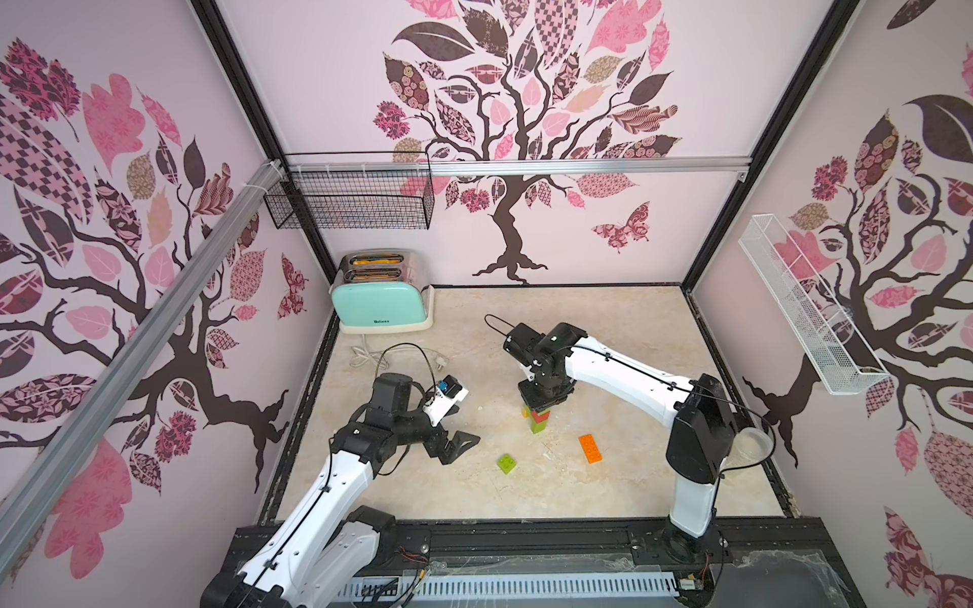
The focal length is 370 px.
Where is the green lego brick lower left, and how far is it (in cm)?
(507, 463), 85.3 cm
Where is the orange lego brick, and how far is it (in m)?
(592, 452), 0.878 m
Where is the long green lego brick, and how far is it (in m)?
(538, 428), 0.904 m
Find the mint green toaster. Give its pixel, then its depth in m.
(383, 286), 1.010 m
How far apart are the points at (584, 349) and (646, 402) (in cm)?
11.8
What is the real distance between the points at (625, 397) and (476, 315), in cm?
69.4
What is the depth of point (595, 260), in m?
1.207
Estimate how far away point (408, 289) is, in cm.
100.4
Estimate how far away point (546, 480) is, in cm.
84.2
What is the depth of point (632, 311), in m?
1.181
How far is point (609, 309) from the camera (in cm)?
118.6
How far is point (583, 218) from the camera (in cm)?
109.2
